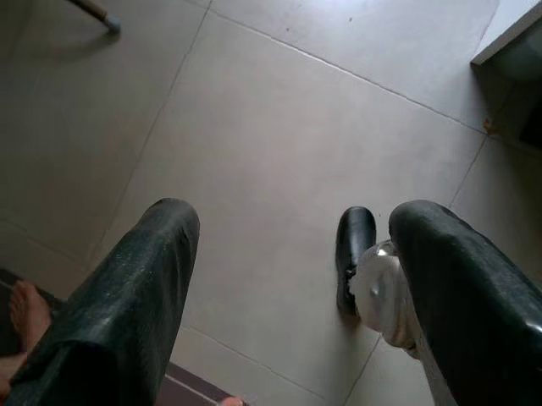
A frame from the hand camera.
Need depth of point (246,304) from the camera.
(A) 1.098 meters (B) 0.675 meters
(B) 0.675 meters
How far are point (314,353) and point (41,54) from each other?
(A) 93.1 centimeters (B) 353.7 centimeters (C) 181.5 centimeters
(A) 93.1 centimeters
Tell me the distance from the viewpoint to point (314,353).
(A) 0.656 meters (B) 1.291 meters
(A) 0.656 meters
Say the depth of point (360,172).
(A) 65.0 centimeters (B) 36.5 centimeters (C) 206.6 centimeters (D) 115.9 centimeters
(A) 65.0 centimeters
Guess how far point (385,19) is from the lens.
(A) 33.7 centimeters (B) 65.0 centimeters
(B) 65.0 centimeters
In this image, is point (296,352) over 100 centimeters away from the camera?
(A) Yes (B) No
(B) No
